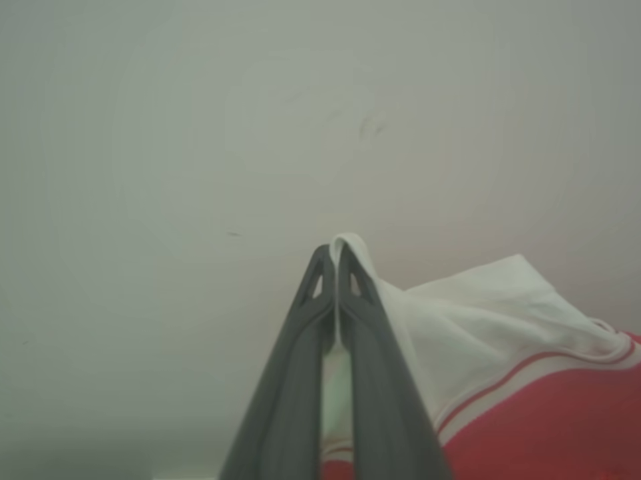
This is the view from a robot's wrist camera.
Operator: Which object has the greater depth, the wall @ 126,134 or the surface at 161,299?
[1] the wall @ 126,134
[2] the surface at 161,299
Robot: 2
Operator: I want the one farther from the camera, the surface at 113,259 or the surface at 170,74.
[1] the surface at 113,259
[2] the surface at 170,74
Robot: 1
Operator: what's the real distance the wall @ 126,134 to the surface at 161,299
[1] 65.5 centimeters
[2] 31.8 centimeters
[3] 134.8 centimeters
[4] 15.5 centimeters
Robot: 4
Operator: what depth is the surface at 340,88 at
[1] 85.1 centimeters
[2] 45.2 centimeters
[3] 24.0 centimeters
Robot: 3
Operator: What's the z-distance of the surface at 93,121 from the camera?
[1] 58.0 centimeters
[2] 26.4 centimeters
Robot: 2
